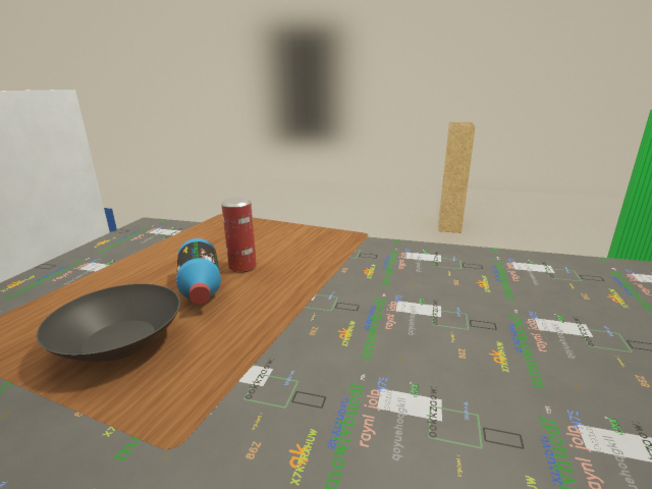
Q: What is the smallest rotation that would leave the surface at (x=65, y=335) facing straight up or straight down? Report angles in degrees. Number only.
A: 43
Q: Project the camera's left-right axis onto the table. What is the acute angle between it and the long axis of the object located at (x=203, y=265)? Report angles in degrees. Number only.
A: 72
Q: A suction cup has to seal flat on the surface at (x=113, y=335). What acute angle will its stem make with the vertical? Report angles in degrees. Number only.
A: 0
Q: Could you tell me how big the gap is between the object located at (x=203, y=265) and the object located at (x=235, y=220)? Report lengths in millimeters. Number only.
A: 19
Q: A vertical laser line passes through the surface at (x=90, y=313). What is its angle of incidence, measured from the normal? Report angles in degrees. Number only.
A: 44
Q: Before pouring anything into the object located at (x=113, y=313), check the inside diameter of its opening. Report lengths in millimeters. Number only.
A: 167
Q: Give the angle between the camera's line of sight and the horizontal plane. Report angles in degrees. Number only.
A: 23
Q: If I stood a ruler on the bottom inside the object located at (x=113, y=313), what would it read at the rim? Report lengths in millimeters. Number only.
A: 41
